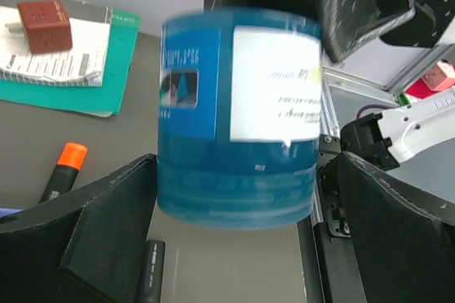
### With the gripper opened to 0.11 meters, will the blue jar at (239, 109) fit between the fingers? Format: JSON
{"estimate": true}

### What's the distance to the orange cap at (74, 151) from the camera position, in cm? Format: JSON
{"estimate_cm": 40.9}

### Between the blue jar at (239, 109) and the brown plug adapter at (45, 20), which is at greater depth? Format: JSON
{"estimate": "brown plug adapter"}

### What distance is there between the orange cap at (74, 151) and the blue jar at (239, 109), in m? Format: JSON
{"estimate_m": 0.381}

